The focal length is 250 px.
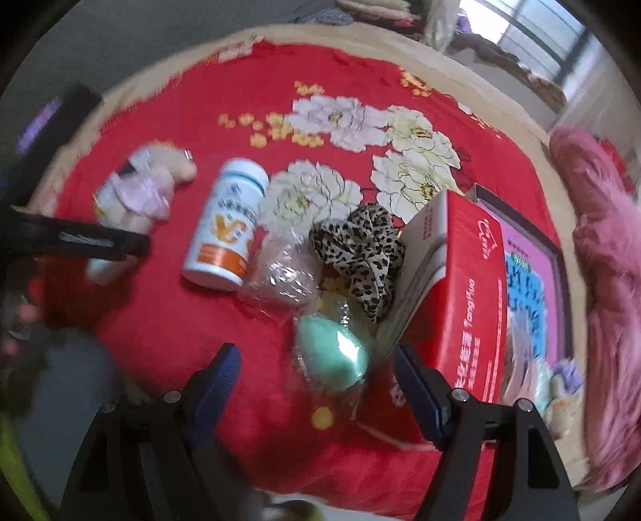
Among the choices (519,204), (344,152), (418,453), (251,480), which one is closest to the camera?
(251,480)

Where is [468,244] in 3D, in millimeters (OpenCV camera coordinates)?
(103, -24, 144)

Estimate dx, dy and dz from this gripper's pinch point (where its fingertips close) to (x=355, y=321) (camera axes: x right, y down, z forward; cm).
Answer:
(2.5, -0.8, 3.7)

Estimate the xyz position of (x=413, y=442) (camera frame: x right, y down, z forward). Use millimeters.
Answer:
(48, 81, 97)

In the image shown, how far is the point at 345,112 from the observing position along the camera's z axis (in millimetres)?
323

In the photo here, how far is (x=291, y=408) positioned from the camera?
0.510 feet

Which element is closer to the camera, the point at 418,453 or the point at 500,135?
the point at 418,453

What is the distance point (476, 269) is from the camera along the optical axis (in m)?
0.138

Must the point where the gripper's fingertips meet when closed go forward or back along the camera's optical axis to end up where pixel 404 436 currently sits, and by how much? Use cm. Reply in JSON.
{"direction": "back", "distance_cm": 2.8}

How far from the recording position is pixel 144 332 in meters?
0.165

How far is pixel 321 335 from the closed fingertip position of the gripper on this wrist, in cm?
2.8

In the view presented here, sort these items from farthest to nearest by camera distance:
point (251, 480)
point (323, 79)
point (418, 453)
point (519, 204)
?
1. point (323, 79)
2. point (519, 204)
3. point (418, 453)
4. point (251, 480)

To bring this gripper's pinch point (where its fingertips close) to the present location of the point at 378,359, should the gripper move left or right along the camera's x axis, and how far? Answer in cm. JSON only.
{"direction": "right", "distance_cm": 4.1}

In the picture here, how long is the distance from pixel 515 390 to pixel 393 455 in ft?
0.375

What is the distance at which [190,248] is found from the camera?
166mm

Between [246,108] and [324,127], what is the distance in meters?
0.123

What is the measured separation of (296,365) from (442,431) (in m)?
0.119

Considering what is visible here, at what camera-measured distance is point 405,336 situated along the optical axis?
0.142 meters

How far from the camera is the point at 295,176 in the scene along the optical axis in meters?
0.247

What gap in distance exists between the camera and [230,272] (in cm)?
16.7

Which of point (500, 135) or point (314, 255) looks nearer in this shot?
point (314, 255)

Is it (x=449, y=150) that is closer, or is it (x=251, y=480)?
(x=251, y=480)

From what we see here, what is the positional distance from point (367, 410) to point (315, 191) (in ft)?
0.672

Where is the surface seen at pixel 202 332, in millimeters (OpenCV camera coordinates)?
(-89, 40, 172)

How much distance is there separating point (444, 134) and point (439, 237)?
0.345m

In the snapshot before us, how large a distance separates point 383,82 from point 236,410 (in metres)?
0.601

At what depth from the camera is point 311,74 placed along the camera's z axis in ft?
1.196
